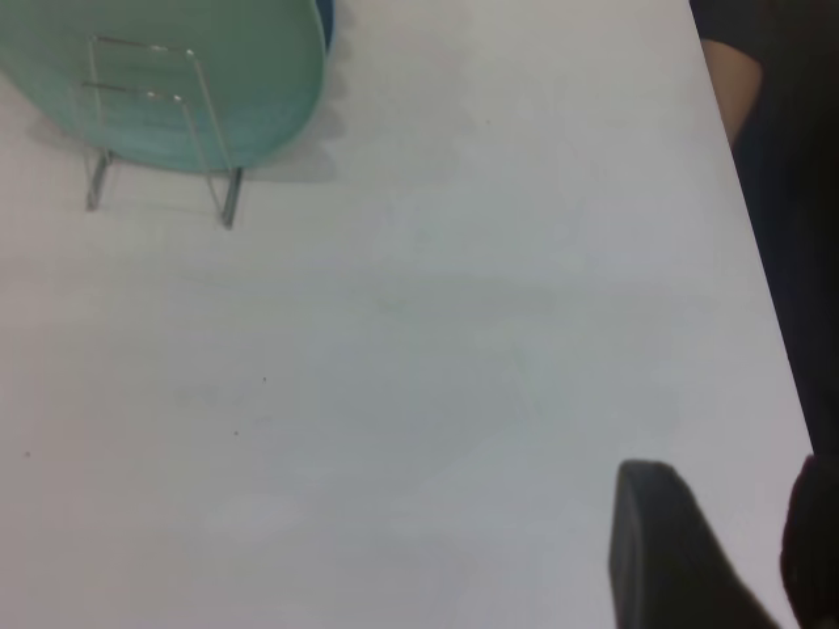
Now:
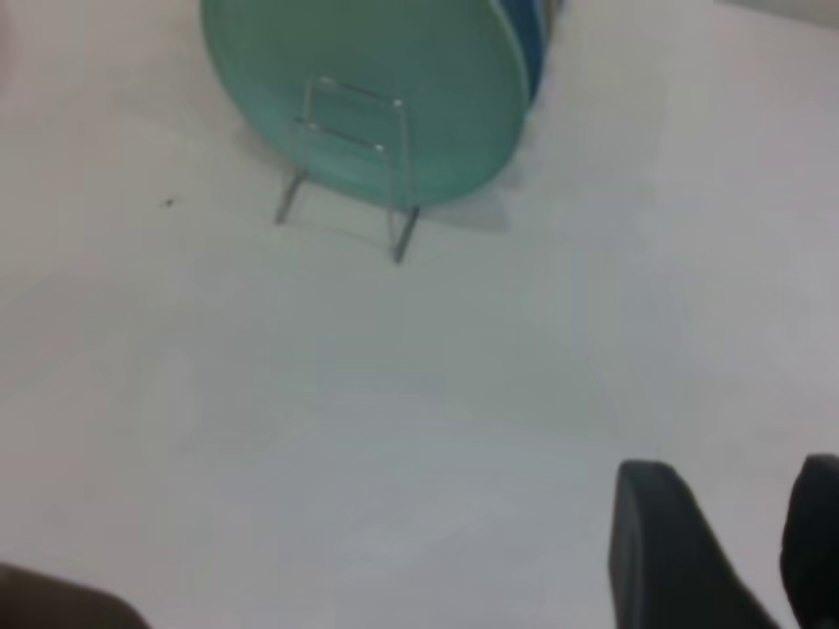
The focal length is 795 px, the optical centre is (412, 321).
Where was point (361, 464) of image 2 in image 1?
[225, 434]
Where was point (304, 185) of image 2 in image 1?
[112, 167]
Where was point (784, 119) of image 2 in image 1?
[579, 36]
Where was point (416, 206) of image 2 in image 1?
[237, 168]
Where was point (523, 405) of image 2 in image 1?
[383, 342]
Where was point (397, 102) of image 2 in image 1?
[189, 52]
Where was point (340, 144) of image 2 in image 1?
[141, 116]
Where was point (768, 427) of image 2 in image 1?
[618, 316]
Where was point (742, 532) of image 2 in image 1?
[613, 417]
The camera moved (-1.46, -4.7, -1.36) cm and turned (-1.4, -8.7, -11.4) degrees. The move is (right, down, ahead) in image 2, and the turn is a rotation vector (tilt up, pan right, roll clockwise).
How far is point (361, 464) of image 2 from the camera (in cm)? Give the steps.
Same point in image 1: (225, 434)
Lens distortion: small
With the camera's turn undone = (225, 434) rotated by (1.4, 8.7, 11.4) degrees = (332, 385)
Parallax in y = 385 - 464 = -79 px
Pixels from centre = 385 - 321 = 64 px
Depth = (focal length × move down - pixels from centre × move ahead) / parallax = (795 × (-4.7) - 64 × (-1.36)) / (-79) = (-3736.5 - (-87.04)) / (-79) = -3649.46 / (-79) = 46.2 cm
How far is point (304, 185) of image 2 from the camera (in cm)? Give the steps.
Same point in image 1: (112, 167)
Lens distortion: small
With the camera's turn undone = (112, 167) rotated by (1.4, 8.7, 11.4) degrees = (278, 111)
Parallax in y = 111 - 185 = -74 px
Pixels from centre = 111 - 321 = -210 px
Depth = (focal length × move down - pixels from centre × move ahead) / parallax = (795 × (-4.7) - (-210) × (-1.36)) / (-74) = (-3736.5 - 285.6) / (-74) = -4022.1 / (-74) = 54.4 cm
